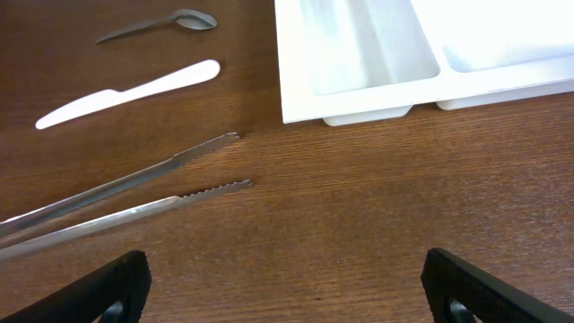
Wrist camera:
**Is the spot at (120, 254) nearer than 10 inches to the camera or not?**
yes

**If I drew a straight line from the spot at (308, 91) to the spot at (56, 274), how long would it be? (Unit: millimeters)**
Best guess: 206 millimeters.

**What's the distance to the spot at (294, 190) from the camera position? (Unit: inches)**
It's 7.6 inches away.

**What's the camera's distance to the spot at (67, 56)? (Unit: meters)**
Looks like 0.305 meters.

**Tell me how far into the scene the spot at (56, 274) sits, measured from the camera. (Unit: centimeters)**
I'd estimate 19.4 centimeters.

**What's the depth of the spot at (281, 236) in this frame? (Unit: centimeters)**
18.1 centimeters or so.

